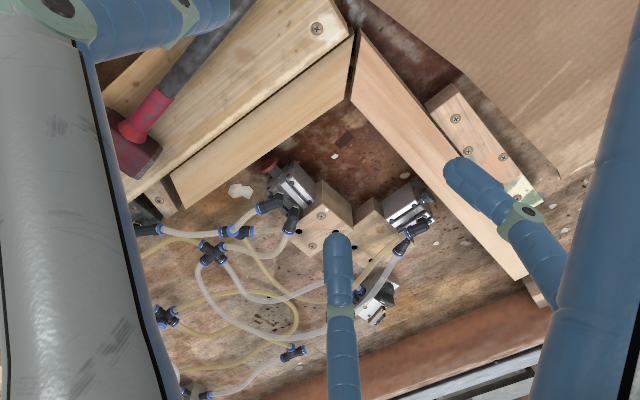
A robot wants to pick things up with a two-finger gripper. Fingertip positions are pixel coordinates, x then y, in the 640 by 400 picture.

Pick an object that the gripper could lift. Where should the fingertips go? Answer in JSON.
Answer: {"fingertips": [[194, 240], [239, 243]]}

